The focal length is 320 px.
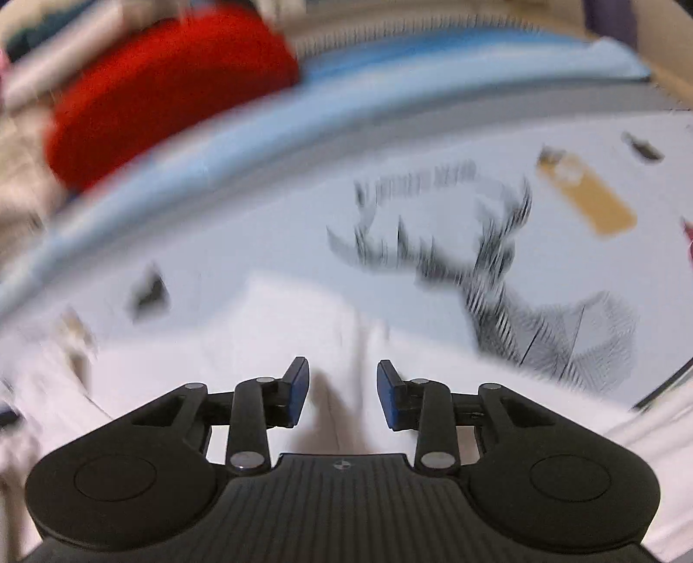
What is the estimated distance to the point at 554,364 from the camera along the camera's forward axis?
0.170 meters

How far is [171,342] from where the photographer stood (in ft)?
0.858

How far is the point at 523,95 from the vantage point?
1.288 feet

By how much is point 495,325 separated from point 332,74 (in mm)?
665

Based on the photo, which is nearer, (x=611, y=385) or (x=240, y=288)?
(x=611, y=385)

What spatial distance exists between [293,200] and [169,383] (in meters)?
0.226

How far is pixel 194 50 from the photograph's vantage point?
1.385ft

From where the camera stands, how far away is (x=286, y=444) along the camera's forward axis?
17.3 cm

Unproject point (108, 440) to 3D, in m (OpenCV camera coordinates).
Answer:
(-0.052, 0.033, 0.052)

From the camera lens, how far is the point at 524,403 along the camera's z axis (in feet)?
0.247

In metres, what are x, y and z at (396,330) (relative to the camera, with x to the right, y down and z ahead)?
(0.036, 0.028, 0.217)

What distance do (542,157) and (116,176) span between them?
31.26 inches

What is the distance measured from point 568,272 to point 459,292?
9.2 cm

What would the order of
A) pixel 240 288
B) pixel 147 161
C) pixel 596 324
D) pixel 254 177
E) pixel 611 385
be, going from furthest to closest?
pixel 147 161 > pixel 254 177 > pixel 240 288 > pixel 596 324 > pixel 611 385

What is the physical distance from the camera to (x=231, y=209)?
1.212 feet

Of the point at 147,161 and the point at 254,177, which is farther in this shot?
the point at 147,161

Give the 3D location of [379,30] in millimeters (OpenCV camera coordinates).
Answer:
(127, -891, 852)

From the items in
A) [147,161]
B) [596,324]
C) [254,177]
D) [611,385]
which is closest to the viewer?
[611,385]

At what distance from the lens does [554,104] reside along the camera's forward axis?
1.186 ft

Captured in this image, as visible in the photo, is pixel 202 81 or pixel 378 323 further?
pixel 202 81

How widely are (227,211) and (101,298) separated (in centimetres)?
20.9

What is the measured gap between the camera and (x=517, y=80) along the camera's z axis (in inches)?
16.29

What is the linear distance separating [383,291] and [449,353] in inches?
2.73
